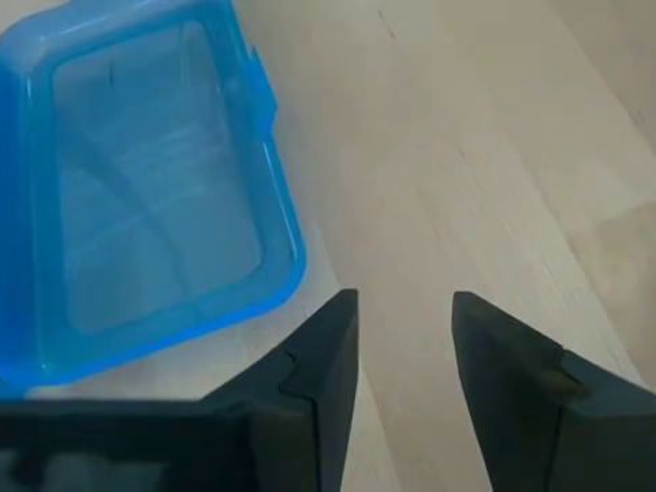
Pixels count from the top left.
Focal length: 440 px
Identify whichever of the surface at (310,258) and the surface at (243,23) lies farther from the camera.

surface at (243,23)

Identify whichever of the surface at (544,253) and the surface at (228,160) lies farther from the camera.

surface at (228,160)

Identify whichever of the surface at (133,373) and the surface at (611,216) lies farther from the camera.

surface at (133,373)

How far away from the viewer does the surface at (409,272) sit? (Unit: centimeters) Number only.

18.4

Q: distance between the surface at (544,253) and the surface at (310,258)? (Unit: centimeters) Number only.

9.9

